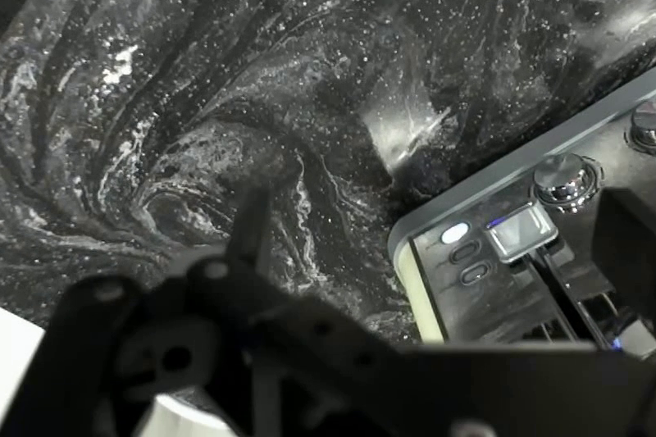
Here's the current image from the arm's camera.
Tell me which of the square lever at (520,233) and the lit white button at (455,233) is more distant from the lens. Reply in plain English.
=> Between the square lever at (520,233) and the lit white button at (455,233), the greater distance from the camera belongs to the lit white button.
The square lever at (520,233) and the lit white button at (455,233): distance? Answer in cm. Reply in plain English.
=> Measured in 3D, the distance from the square lever at (520,233) to the lit white button at (455,233) is 5.4 centimetres.
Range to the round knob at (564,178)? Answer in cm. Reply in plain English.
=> The depth of the round knob at (564,178) is 31.3 centimetres.
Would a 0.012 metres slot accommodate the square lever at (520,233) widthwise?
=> No.
